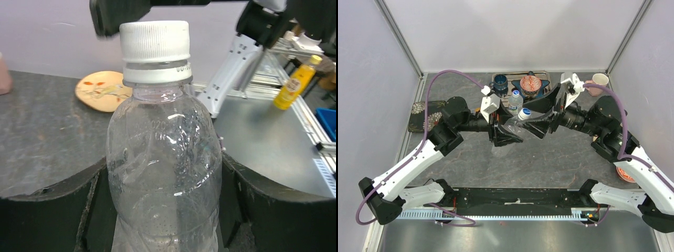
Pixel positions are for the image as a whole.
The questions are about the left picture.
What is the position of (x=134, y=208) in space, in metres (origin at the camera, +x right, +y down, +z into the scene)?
(-0.016, 0.036, 0.090)

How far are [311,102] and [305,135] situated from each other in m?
1.950

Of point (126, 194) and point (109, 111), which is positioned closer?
point (126, 194)

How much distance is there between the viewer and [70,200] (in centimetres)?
6.8

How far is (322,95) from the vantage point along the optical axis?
98.08 inches

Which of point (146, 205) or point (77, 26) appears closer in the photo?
point (146, 205)

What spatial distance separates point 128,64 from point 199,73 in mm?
757

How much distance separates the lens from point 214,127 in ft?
2.272

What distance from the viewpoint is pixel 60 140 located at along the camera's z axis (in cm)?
55.3

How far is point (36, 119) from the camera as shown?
1.912 ft

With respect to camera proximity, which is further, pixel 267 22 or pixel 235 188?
pixel 267 22

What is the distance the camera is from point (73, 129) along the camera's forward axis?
583 mm

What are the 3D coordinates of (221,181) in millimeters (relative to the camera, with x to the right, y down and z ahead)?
(28, 31, 116)

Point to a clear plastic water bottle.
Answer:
(162, 157)

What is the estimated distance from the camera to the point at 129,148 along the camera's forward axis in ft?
0.295

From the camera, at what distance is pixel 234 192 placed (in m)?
0.096

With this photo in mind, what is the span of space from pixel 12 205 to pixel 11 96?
74.2 cm

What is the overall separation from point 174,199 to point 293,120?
860mm
